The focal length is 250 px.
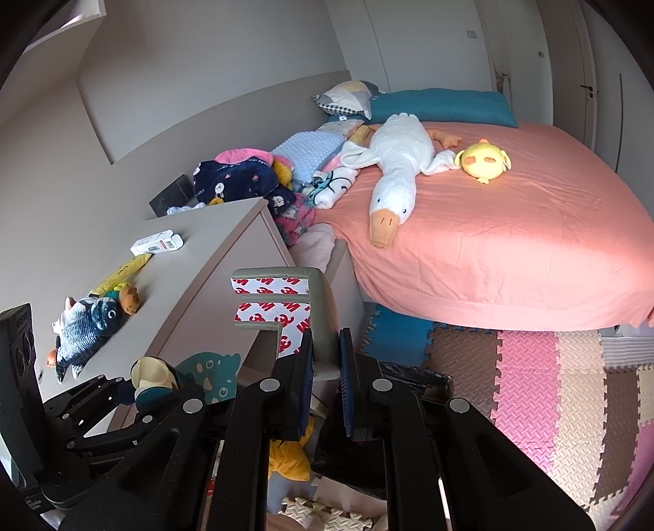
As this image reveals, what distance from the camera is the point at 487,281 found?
2.193 ft

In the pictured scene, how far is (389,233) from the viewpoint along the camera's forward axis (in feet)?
2.21

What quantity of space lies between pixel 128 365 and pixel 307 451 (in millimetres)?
752

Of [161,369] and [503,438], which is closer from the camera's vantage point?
[503,438]

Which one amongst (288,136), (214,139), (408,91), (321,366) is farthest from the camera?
(408,91)

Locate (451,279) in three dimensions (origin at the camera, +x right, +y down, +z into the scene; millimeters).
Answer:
(389, 13, 720)

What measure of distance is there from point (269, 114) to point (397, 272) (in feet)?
3.34

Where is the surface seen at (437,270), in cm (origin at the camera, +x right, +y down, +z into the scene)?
(33.9, -1.4, 71.9)

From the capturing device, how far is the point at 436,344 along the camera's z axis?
0.87m

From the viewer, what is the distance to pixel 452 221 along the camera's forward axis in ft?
2.14

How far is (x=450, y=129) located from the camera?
118.3 centimetres

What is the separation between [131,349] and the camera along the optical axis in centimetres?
23.4

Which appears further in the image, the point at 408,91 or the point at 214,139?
the point at 408,91

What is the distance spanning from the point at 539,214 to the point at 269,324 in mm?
862

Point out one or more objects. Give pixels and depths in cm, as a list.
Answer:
- grey corner guard (301,311): 14.4 cm

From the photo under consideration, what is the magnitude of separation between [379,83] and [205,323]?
285.1cm

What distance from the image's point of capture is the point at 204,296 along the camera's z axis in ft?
1.03

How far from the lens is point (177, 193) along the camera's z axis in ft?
2.30
